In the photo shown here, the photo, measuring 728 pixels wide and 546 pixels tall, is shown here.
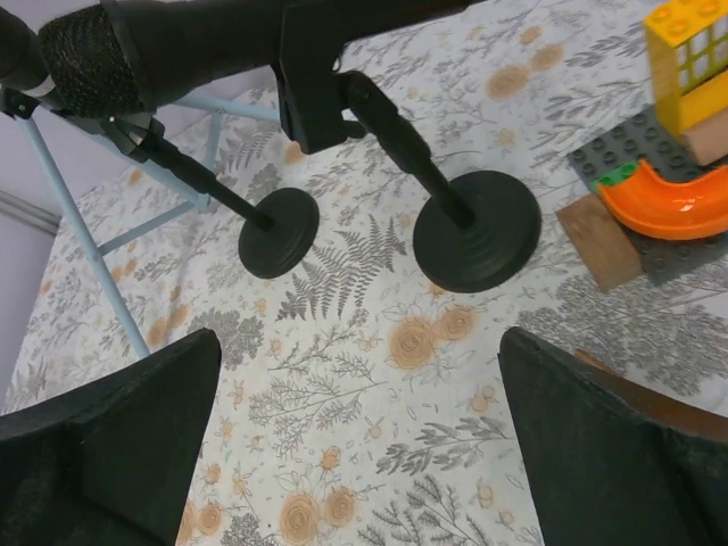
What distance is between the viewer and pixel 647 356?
311 millimetres

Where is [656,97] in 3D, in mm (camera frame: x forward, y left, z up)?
(333, -199, 119)

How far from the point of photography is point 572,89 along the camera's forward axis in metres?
0.425

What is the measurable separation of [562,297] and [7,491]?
0.352 m

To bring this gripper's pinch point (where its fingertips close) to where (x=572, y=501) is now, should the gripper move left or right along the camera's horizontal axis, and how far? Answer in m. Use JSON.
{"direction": "right", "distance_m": 0.044}

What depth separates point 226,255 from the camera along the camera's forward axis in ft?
1.980

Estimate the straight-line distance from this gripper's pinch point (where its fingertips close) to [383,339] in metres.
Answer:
0.281

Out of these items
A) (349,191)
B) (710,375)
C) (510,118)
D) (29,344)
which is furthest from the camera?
(29,344)

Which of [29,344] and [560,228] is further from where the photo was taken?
[29,344]

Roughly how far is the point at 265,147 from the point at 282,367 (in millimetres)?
316

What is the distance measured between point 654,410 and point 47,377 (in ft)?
2.776

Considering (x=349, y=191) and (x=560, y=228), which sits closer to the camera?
(x=560, y=228)

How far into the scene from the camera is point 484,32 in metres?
0.515

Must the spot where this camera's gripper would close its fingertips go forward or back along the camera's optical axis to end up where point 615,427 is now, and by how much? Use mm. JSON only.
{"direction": "back", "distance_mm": 68}

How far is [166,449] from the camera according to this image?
109 mm

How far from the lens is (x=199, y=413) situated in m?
0.131

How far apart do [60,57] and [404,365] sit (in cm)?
30.7

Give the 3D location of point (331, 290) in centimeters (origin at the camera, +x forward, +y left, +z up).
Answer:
(48.5, 3.2, -1.7)

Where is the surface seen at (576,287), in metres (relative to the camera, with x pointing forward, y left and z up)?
(0.355, -0.153, -0.010)

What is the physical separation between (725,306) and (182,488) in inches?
12.69

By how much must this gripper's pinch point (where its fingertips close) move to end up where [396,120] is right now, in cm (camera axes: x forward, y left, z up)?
(15.2, -2.1, 11.3)

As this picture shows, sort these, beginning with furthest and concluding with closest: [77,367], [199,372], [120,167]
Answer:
[120,167] > [77,367] > [199,372]

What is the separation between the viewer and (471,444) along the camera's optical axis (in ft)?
1.148

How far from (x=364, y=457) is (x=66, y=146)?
764mm

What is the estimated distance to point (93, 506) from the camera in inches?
3.14

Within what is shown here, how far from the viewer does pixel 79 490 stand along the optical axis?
7.6cm

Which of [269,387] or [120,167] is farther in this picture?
[120,167]
